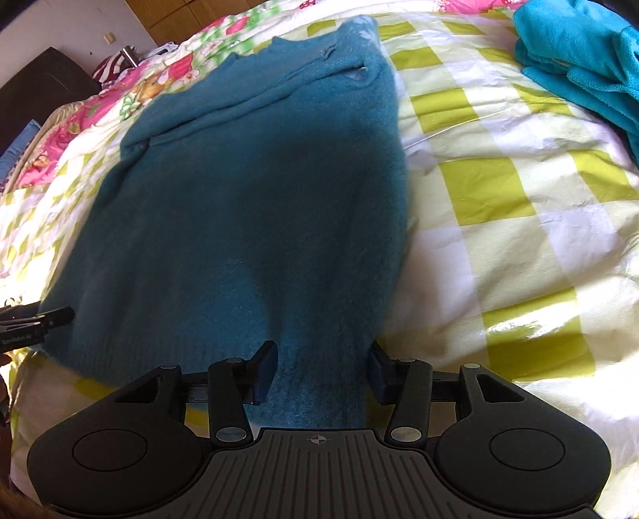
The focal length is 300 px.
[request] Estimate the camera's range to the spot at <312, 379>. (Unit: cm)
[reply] 12.9 centimeters.
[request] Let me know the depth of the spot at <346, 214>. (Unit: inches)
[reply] 7.3 inches.
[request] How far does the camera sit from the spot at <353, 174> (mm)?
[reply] 200 millimeters.
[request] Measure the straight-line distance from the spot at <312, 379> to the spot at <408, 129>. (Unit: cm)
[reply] 20.6 centimeters.
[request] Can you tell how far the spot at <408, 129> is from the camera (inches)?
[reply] 8.7 inches.
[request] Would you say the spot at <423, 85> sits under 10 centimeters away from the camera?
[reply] Nope.
